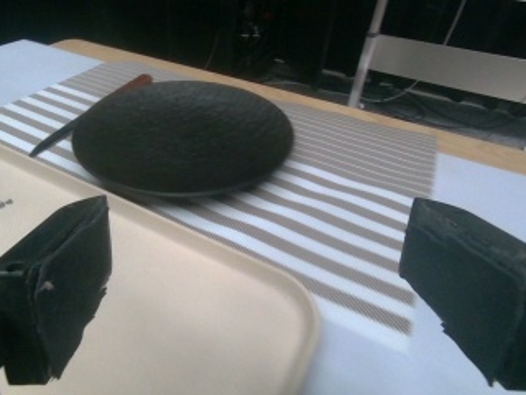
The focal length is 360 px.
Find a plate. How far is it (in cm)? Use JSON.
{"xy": [181, 137], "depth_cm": 35.9}
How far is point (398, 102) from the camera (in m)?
1.883
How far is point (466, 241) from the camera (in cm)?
7.0
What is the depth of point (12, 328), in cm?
6.2
